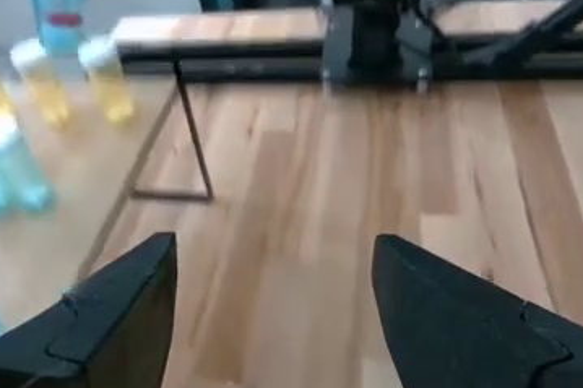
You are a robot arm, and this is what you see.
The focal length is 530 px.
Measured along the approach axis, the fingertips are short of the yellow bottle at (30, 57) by 28.1 cm.
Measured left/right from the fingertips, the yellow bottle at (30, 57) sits 15.9 cm left.
